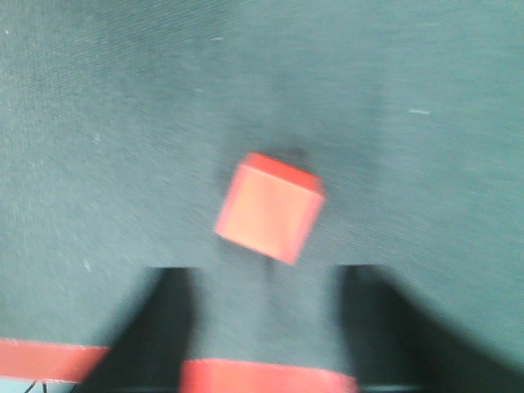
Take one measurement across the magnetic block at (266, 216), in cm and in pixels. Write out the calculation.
Real size ≈ 4.5 cm
Endpoints: (254, 249), (288, 164)
Apparent size = √((288 − 254)² + (249 − 164)²) = 92 px
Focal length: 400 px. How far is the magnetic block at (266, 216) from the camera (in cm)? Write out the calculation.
Depth = focal length × real size ÷ apparent size = 400 × 4.5 ÷ 92 = 19.6 cm
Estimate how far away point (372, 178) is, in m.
0.20
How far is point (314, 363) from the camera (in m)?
0.23
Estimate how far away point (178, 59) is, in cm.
19.6
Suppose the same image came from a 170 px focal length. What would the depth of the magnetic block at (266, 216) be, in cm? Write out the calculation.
Depth = focal length × real size ÷ apparent size = 170 × 4.5 ÷ 92 = 8.3 cm
